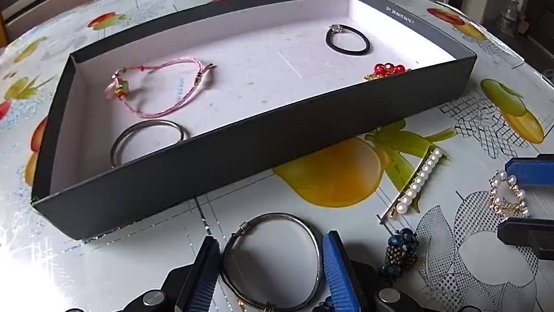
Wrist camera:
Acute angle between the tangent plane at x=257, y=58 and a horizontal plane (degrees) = 0
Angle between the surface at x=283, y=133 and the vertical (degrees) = 1
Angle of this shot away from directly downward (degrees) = 40
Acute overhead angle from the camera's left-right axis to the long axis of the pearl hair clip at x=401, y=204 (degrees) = 45
